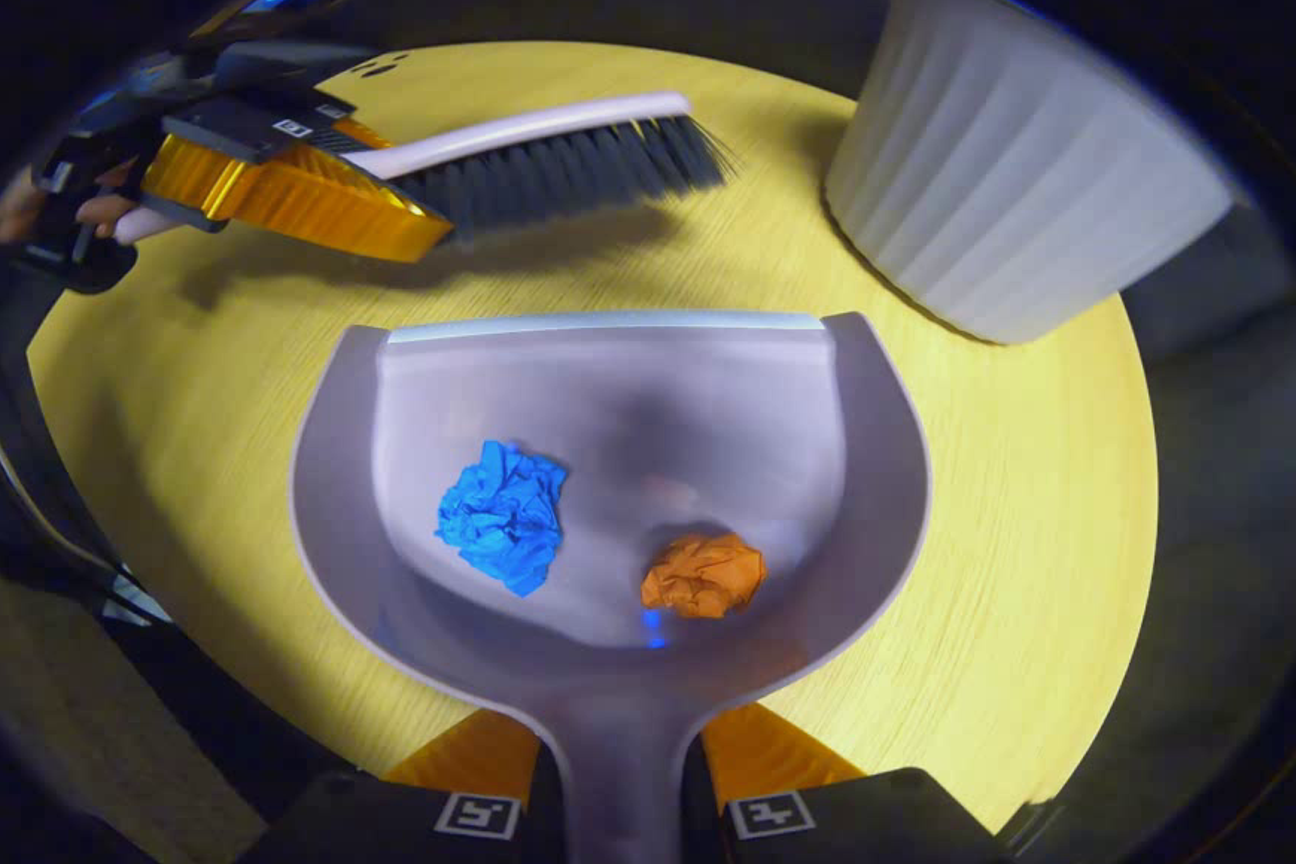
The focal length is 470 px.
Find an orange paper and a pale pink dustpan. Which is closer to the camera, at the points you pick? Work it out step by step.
Orange paper: at (703, 574), depth ≈ 15.3 cm
Pale pink dustpan: at (617, 416), depth ≈ 17.5 cm
Compare the depths: 15.3 < 17.5
Closer: orange paper
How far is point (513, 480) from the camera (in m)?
0.17
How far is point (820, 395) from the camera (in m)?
0.17
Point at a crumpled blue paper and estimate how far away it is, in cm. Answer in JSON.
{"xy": [502, 513], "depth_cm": 16.5}
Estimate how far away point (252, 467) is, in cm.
19.9
